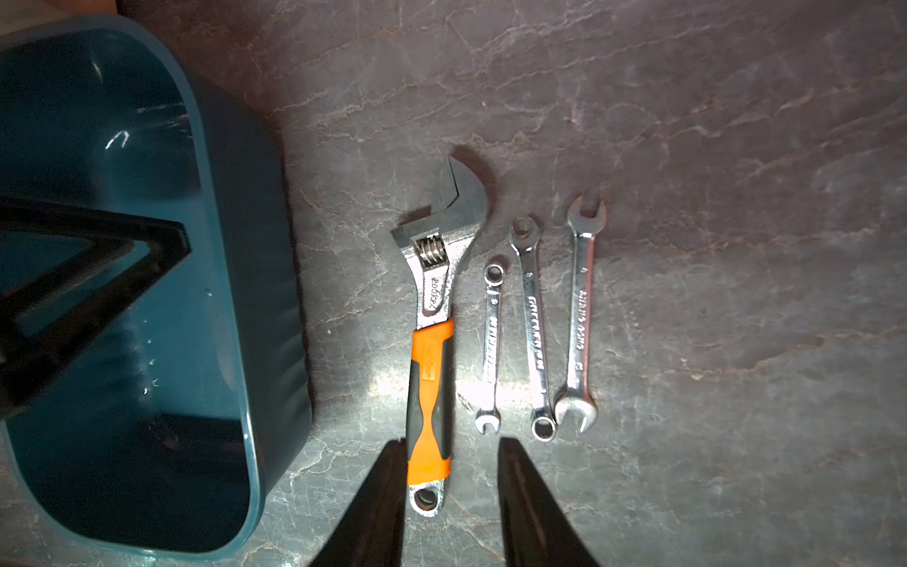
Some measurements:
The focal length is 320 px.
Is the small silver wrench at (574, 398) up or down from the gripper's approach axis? down
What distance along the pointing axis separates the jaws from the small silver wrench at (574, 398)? 7.1 centimetres
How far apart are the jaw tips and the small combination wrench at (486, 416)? 10.6 centimetres
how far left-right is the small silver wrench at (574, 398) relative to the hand 7.0 centimetres right
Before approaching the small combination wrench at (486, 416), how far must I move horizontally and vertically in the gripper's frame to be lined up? 2.2 centimetres right / 6.9 centimetres down
